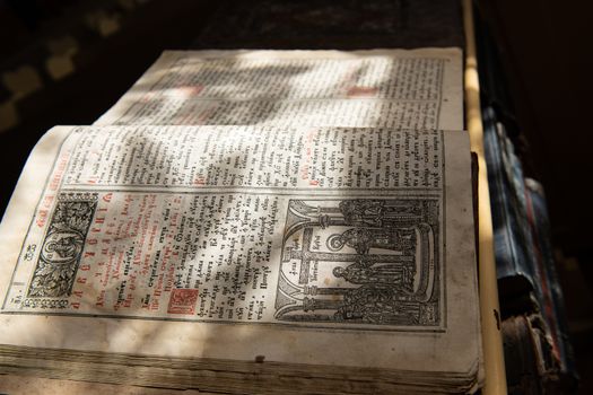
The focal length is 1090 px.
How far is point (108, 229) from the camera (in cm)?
72.7
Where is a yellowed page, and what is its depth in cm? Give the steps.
Position in the image: (296, 89)
Endpoints: (96, 123), (459, 86)
Size in pixels = √((459 − 96)² + (123 − 86)²) = 365 px
Real size ≈ 30.3 cm
Depth = focal length × real size / size in pixels = 1090 × 30.3 / 365 = 90.5 cm
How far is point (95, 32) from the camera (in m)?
1.208
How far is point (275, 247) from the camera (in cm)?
70.2
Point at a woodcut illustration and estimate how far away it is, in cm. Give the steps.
Position in the image: (362, 262)
Endpoints: (281, 265), (438, 260)
Size in pixels = √((438 − 281)² + (265 − 260)²) = 157 px
Real size ≈ 9.9 cm
Depth = focal length × real size / size in pixels = 1090 × 9.9 / 157 = 68.7 cm
